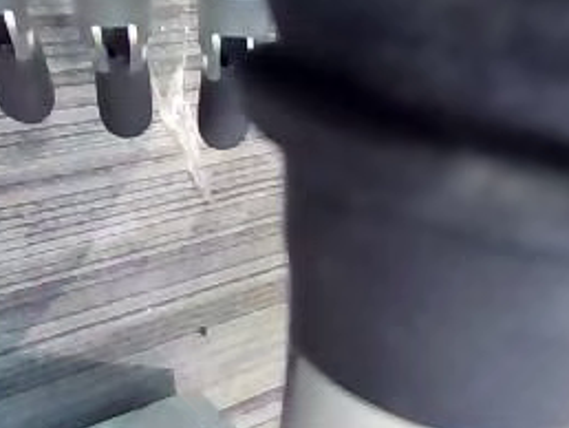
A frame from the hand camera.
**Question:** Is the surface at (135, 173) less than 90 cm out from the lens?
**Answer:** yes

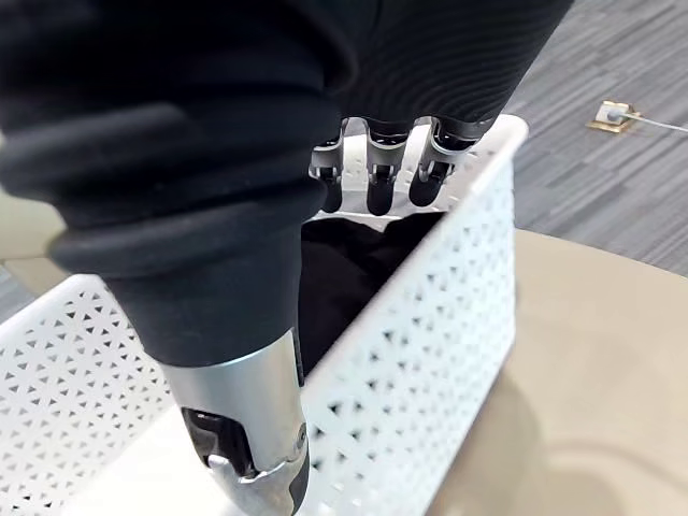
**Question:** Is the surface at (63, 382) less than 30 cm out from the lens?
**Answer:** yes

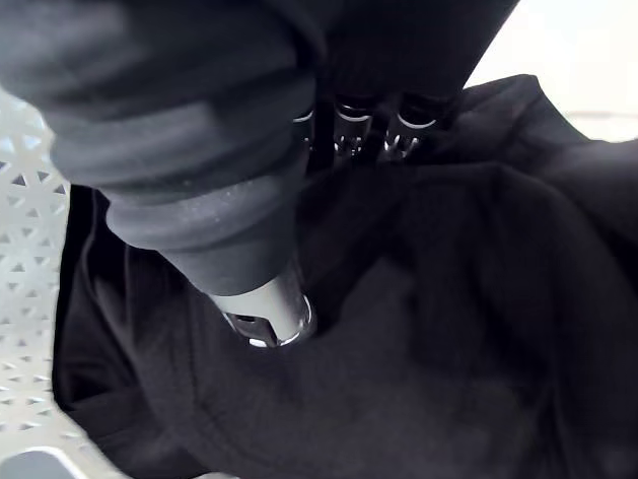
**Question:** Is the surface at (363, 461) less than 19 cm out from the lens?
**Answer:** yes

